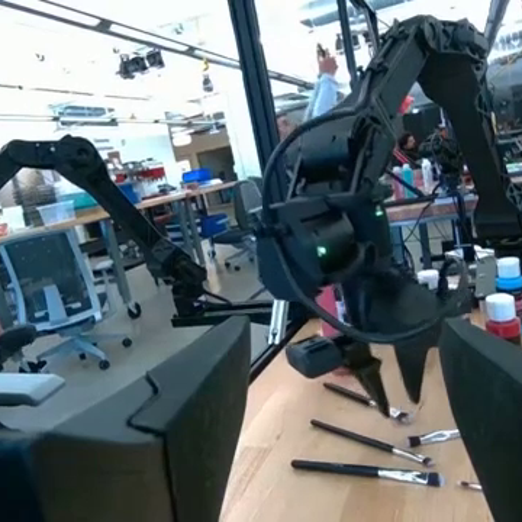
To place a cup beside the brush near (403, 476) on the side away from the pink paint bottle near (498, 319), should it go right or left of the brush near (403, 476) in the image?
left
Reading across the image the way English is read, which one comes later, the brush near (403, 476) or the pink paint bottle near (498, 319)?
the pink paint bottle
